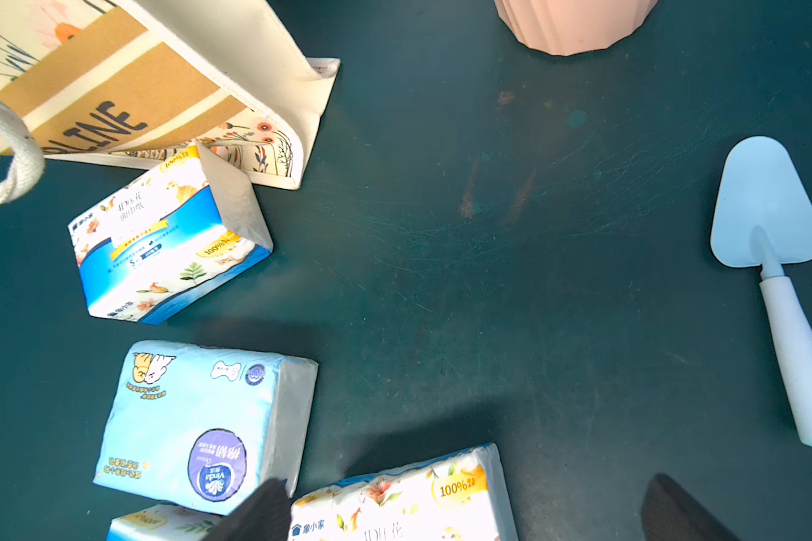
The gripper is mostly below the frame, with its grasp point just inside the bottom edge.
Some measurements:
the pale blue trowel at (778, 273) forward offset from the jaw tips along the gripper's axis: 19 centimetres
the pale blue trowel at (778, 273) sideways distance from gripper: Right 23 centimetres
